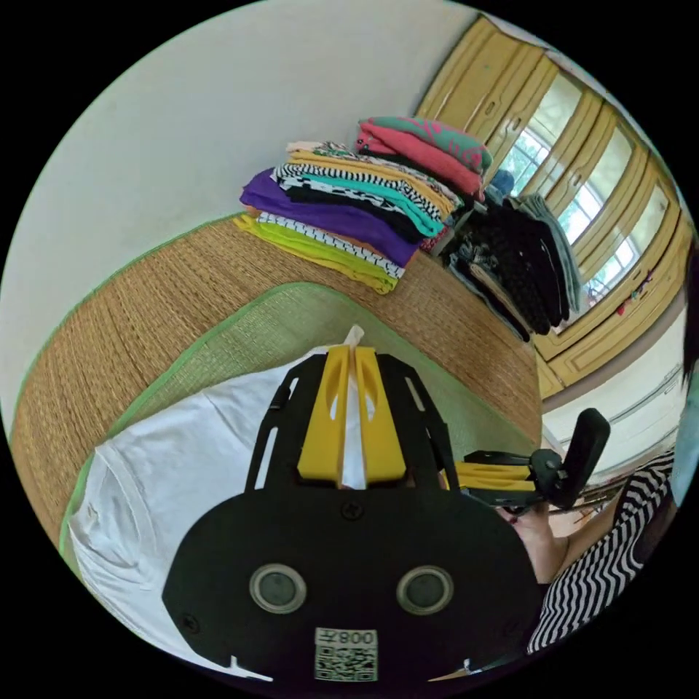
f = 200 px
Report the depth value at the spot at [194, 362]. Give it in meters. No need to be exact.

That's 0.20 meters.

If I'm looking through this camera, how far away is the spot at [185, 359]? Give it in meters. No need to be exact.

Somewhere near 0.20 meters.

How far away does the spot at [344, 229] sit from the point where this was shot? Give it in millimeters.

It's roughly 310 millimeters from the lens.

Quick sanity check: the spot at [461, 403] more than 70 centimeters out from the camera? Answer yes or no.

No

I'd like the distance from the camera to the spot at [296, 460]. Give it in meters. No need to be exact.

Estimated at 0.06 meters.

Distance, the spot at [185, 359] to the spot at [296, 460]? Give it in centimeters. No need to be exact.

Estimated: 23 centimeters.

